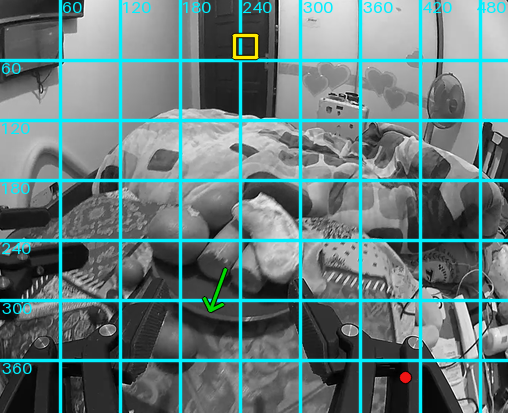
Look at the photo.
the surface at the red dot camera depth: 5 centimeters.
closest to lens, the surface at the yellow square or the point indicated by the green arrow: The point indicated by the green arrow.
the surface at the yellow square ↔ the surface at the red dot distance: 283 centimeters.
